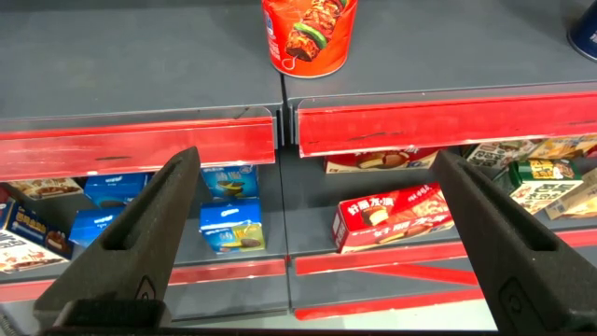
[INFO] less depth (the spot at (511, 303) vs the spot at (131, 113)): The spot at (511, 303).
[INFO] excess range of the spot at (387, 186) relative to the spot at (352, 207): 14.3 centimetres.
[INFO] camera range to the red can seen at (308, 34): 23.6 centimetres.
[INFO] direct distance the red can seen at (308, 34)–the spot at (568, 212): 68.2 centimetres.
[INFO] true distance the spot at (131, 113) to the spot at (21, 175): 10.1 centimetres.
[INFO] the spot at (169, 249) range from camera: 9.6 centimetres.
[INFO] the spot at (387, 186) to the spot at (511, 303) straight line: 61.7 centimetres.
